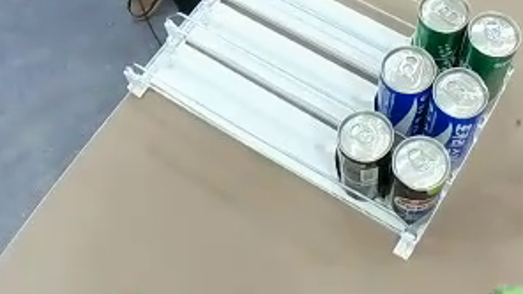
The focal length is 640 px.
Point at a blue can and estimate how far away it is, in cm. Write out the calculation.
Position in the image: (401, 100)
Edges: (381, 84), (430, 96)
Size in pixels = √((430 - 381)² + (96 - 84)²) = 50 px
True size ≈ 4.8 cm
Depth = focal length · true size / size in pixels = 640 · 4.8 / 50 = 61.4 cm
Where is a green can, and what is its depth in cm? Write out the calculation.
Position in the image: (442, 20)
Edges: (418, 24), (463, 33)
Size in pixels = √((463 - 418)² + (33 - 24)²) = 46 px
True size ≈ 4.4 cm
Depth = focal length · true size / size in pixels = 640 · 4.4 / 46 = 61.2 cm
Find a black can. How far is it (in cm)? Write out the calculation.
Position in the image: (363, 154)
Edges: (336, 154), (391, 154)
Size in pixels = 391 - 336 = 55 px
True size ≈ 4.9 cm
Depth = focal length · true size / size in pixels = 640 · 4.9 / 55 = 57.0 cm
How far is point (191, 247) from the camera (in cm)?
65.6
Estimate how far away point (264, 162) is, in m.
0.695
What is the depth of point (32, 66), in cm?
181.8
